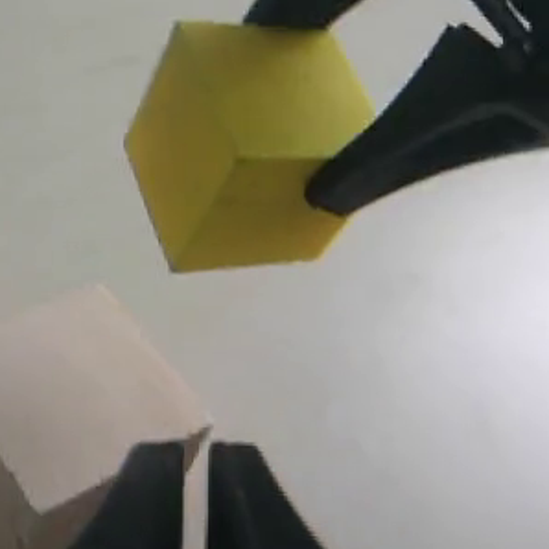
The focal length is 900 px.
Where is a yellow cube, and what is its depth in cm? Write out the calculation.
Location: (245, 107)
Endpoints: (240, 266), (256, 27)
Span in pixels = sqrt((256 - 240)^2 + (266 - 27)^2) = 240 px
Actual span ≈ 7.1 cm
Distance from the camera = focal length * actual span / span in pixels = 900 * 7.1 / 240 = 26.6 cm
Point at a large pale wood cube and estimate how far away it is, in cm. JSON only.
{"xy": [41, 402], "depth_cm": 33.4}
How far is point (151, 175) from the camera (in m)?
0.274
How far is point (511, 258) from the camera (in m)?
0.603
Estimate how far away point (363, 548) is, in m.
0.420
